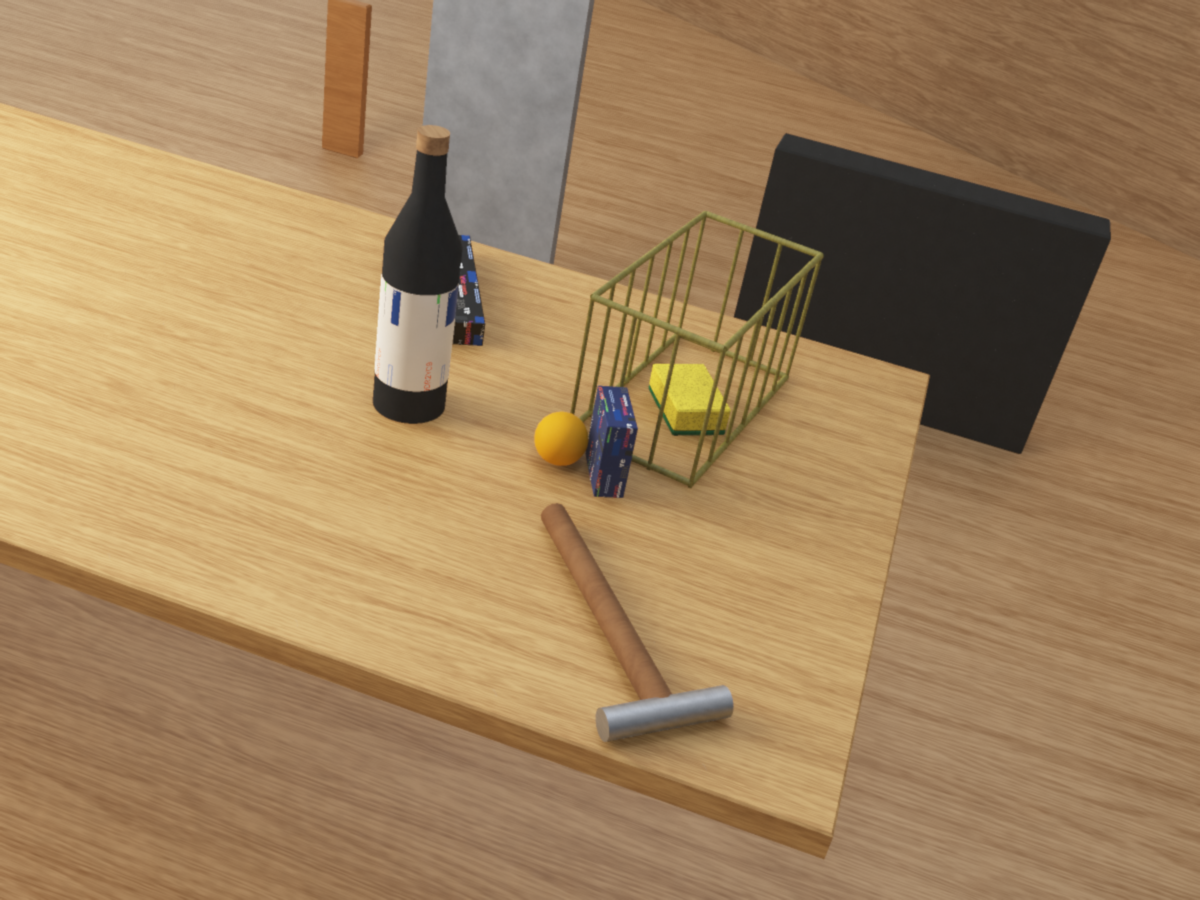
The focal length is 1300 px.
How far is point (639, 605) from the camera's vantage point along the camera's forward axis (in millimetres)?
1163

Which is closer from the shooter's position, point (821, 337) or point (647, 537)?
point (647, 537)

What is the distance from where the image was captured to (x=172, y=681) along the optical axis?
1896 millimetres

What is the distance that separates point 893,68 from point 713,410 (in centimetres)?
345.6

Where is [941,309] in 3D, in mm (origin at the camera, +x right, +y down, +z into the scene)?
(706, -290, 2690)

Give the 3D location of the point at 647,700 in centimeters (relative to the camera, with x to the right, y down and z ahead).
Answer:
(3.8, 19.9, 103.2)

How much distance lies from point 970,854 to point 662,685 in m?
1.028

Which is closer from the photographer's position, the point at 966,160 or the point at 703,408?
the point at 703,408

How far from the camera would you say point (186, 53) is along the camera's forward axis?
396.4 cm

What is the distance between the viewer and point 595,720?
1.040 meters

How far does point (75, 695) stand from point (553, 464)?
94.1 centimetres

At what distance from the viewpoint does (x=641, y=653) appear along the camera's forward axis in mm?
1075

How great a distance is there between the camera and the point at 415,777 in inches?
71.75

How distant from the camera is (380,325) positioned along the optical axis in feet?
4.255

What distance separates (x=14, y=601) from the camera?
1976 mm

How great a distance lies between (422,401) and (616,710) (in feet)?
1.462

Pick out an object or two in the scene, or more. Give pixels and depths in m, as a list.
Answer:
- bottle [418, 293]: 1.254 m
- box [611, 441]: 1.249 m

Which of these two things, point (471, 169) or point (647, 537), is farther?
point (471, 169)
